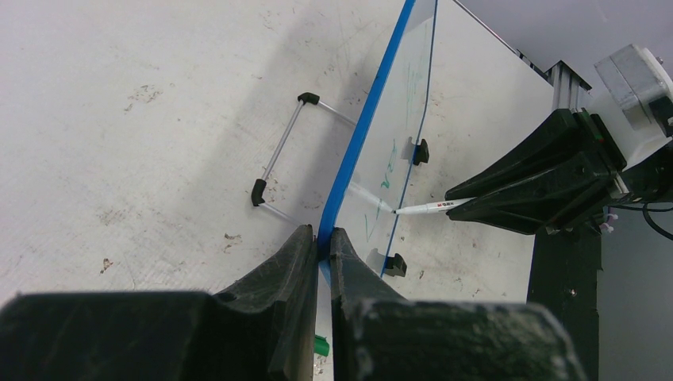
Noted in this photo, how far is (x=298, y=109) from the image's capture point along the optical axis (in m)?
0.389

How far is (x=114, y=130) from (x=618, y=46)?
830mm

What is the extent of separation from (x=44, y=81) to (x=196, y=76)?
0.125 metres

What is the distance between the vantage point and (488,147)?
0.512m

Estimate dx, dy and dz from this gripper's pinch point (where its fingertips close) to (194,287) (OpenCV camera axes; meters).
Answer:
(-0.110, 0.060, 0.133)

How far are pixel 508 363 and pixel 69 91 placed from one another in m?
0.375

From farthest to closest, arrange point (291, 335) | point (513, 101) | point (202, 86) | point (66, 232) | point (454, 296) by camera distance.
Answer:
1. point (513, 101)
2. point (454, 296)
3. point (202, 86)
4. point (66, 232)
5. point (291, 335)

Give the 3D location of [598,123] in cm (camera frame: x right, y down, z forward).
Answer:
(20.1, -5.5, 25.9)

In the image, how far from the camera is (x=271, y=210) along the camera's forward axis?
0.334 m

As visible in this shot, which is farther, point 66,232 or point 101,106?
point 101,106

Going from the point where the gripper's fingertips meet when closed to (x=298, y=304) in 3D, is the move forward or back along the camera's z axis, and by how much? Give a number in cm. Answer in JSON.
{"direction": "back", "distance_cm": 7.0}

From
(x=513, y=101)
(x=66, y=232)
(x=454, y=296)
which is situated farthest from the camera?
(x=513, y=101)

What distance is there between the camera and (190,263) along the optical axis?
287mm

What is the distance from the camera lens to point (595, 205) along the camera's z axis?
265 millimetres

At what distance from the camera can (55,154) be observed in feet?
0.895

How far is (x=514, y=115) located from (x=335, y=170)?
1.219ft

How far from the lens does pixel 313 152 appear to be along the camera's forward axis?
37.8 cm

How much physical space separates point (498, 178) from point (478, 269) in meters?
0.160

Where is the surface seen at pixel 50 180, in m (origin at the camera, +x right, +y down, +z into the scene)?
(-0.222, -0.011, 0.265)

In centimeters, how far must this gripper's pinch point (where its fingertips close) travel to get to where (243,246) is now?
18.1

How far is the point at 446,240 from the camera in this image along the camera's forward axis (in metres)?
0.413

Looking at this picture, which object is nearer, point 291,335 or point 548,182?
point 291,335

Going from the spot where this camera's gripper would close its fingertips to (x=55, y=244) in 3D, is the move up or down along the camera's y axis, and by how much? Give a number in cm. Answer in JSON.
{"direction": "down", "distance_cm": 2.0}

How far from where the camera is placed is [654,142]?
0.223m

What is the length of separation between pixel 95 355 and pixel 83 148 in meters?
0.319

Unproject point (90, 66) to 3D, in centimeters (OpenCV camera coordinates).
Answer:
(-22.3, -11.7, 30.9)

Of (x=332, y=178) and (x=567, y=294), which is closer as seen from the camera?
(x=332, y=178)
